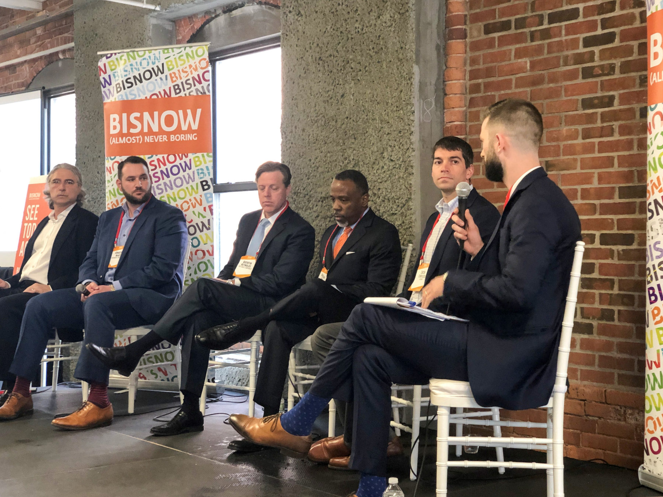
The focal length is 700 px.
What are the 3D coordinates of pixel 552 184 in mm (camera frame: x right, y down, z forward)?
(654, -190, 2056)

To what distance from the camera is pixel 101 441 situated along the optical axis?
3.29 meters

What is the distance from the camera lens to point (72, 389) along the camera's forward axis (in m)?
4.81

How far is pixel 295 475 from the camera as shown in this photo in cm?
271

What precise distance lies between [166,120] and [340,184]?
164 cm

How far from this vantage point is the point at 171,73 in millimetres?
4500

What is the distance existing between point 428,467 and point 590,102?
1.69 metres

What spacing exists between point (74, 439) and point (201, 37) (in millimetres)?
3162

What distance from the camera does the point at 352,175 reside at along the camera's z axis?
11.3 ft

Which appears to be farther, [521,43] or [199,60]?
[199,60]

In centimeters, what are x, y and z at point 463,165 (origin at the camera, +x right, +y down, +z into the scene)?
(56, -35, 293)

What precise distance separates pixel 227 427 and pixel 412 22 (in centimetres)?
223

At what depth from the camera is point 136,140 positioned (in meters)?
4.57

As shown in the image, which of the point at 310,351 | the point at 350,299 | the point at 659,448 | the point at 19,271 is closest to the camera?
the point at 659,448

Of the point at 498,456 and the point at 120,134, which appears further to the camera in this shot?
the point at 120,134

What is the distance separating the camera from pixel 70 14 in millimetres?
6497

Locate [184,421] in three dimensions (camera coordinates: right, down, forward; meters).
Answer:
(-0.72, 0.85, 3.41)

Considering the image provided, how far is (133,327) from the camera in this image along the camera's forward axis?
3.91 m

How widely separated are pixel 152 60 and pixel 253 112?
798 millimetres

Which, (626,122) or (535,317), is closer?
(535,317)

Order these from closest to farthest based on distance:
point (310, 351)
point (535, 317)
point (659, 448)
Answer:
point (535, 317), point (659, 448), point (310, 351)

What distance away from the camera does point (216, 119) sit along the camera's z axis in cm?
523

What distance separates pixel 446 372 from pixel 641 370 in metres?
1.16
